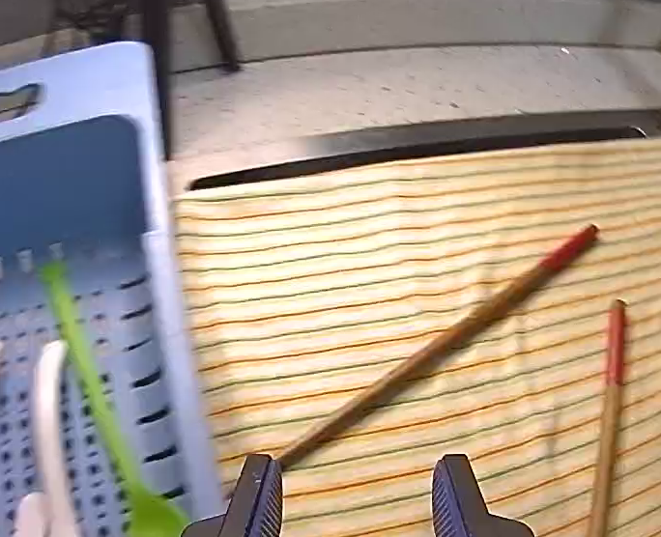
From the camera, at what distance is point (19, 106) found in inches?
9.87

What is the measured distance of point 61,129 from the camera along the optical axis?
0.794 feet

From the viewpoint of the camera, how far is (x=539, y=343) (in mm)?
246

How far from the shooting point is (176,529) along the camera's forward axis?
0.205 m

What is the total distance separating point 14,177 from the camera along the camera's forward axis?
249 mm

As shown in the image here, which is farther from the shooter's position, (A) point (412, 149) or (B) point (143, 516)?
(A) point (412, 149)

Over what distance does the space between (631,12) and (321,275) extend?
42.7 cm

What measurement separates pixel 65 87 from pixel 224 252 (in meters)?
0.115

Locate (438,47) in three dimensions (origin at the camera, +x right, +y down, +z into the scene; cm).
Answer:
(8.5, -17.9, 45.0)

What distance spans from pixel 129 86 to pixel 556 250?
218 mm

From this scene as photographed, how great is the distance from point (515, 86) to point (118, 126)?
0.306 metres

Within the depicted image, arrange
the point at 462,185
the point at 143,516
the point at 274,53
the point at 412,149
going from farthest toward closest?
the point at 274,53
the point at 412,149
the point at 462,185
the point at 143,516

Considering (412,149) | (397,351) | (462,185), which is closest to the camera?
(397,351)

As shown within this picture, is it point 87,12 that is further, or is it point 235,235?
point 87,12

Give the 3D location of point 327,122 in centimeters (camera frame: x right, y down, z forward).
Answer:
(-0.3, -9.6, 38.1)

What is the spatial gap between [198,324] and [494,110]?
10.87 inches

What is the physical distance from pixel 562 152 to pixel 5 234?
306mm

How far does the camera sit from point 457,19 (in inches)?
17.08

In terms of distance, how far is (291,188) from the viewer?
0.283 meters

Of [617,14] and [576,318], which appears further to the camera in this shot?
[617,14]

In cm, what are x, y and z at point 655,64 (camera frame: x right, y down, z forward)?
(30.7, -20.3, 48.5)

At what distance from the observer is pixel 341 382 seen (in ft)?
0.748

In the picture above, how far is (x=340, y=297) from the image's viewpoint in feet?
0.825
